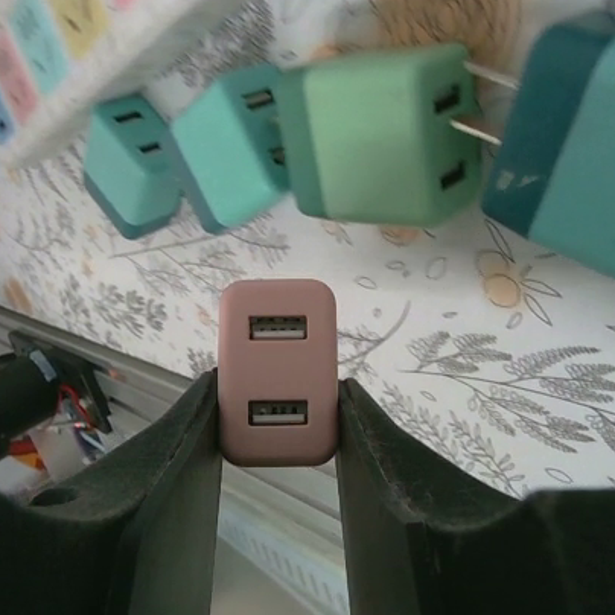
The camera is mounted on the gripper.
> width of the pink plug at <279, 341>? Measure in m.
Looks like 0.025 metres.
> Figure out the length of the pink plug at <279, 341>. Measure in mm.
Somewhere around 39 millimetres.
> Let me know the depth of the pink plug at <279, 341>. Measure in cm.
It's 12.7 centimetres away.
